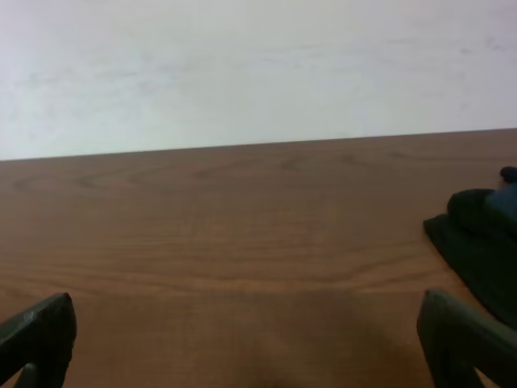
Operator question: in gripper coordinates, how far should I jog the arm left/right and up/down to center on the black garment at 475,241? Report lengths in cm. right: 22.1 cm / down: 11.0 cm
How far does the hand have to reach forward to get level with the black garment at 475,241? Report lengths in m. 0.213 m
